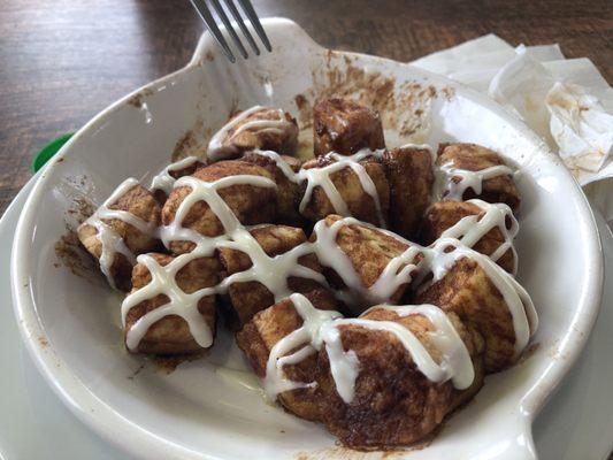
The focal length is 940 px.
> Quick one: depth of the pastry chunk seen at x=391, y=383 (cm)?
23.7 cm
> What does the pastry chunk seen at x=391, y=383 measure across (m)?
0.034 m
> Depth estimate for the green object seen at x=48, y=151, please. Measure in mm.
365 mm
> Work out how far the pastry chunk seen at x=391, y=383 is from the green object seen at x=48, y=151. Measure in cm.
18.9 cm
